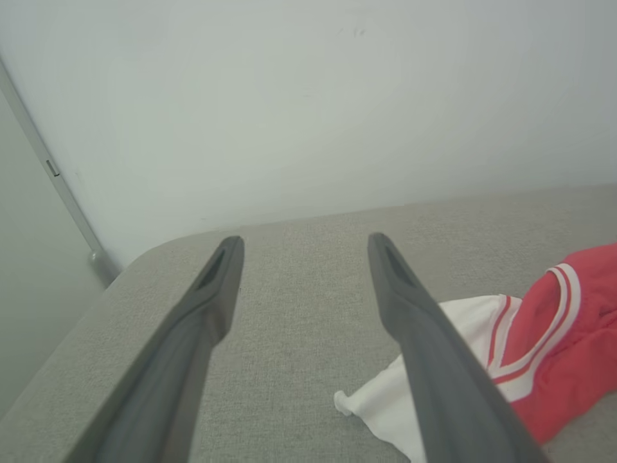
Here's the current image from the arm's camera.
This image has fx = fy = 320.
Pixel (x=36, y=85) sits 22.8 inches from the camera.
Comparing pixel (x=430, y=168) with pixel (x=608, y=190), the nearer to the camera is pixel (x=608, y=190).
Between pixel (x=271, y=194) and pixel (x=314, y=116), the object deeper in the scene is pixel (x=271, y=194).
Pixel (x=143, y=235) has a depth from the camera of 29.5 inches.
